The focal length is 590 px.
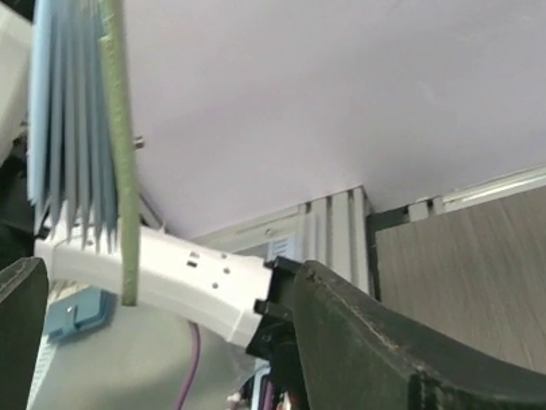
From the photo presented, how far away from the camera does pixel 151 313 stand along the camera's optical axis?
78.8 cm

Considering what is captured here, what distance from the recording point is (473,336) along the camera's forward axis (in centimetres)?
56.1

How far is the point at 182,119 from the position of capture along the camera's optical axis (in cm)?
75.6

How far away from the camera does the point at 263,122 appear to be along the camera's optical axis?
751mm

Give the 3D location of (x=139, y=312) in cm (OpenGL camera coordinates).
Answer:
(-18.8, -15.0, -80.1)

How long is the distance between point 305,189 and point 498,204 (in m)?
0.241

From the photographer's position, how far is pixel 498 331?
1.823ft

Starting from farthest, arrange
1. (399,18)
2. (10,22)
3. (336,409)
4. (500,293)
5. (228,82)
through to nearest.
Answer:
(228,82) > (399,18) > (500,293) > (10,22) > (336,409)

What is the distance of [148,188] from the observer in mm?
831

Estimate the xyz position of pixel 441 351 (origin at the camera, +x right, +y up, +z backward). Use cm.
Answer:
(2.4, -2.2, -9.1)

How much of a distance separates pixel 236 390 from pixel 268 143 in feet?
1.034

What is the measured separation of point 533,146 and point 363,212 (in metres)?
0.209

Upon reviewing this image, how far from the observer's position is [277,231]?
0.809 metres

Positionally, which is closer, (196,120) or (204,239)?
(196,120)

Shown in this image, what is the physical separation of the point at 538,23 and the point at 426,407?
0.668 m

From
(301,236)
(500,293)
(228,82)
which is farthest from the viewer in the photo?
(301,236)

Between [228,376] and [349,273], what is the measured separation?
0.592 feet

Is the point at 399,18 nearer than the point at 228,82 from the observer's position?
Yes

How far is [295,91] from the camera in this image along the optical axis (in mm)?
721

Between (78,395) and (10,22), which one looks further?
(78,395)

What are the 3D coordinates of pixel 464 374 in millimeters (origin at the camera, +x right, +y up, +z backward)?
(24, -22, -79)

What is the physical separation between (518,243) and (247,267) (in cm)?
29.2

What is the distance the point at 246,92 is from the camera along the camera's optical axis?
727mm
